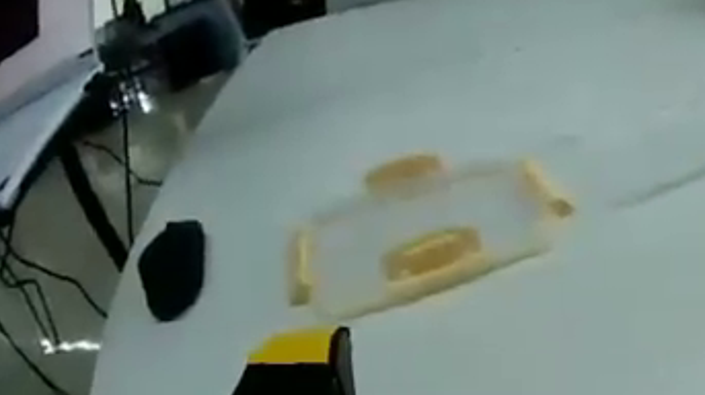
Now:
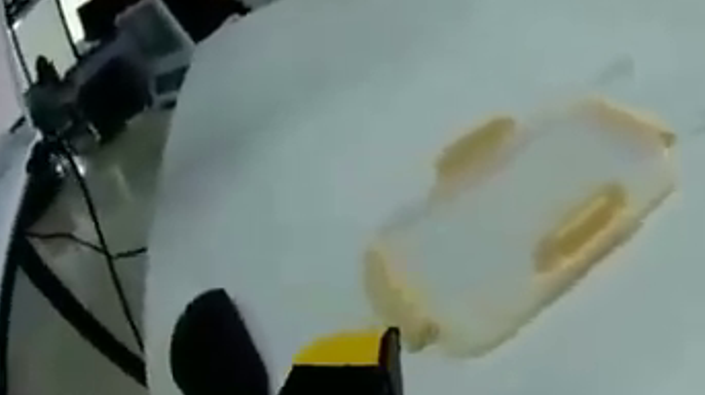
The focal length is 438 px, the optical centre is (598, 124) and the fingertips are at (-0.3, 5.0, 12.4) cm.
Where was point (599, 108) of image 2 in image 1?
[522, 169]
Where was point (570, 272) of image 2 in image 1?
[413, 288]
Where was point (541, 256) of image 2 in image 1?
[390, 266]
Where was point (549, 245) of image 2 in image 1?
[395, 260]
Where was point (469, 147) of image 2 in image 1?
[390, 171]
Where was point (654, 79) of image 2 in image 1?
[594, 153]
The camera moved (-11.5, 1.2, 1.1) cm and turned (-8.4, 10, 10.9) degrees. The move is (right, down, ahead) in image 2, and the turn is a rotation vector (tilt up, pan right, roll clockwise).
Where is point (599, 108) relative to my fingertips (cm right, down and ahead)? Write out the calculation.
Same point in image 1: (522, 169)
Lens distortion: small
Corrected for the turn = (522, 169) rotated by (8.4, -10, -10.9) degrees = (445, 127)
Disparity in x = 445 − 599 = -154 px
Pixels from centre = 445 − 598 = -153 px
Depth = (focal length × move right − pixels from centre × move ahead) ÷ disparity = (438 × (-11.5) − (-153) × 1.1) ÷ (-154) = (-5037 − (-168.3)) ÷ (-154) = -4868.7 ÷ (-154) = 31.6 cm
Right of the camera = (x − centre x) × depth ÷ focal length = (599 − 598) × 31.6 ÷ 438 = 0.1 cm
Down from the camera = (y − centre y) × depth ÷ focal length = (108 − 124) × 31.6 ÷ 438 = -1.2 cm
Offset = (right, down, depth) − fingertips = (0.1, -1.2, 31.6) − (-0.3, 5.0, 12.4) = (0.4, -6.2, 19.2) cm
Between the fingers? no
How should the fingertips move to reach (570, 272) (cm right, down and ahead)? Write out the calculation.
Same point in image 1: (413, 288)
Lens distortion: too large to triangulate
Estimated depth ≈ 20.8 cm
Right of the camera ≈ -1.4 cm
Down from the camera ≈ 7.3 cm
Offset = (right, down, depth) − fingertips = (-1.4, 7.3, 20.8) − (-0.3, 5.0, 12.4) = (-1.1, 2.3, 8.4) cm
Between the fingers? no
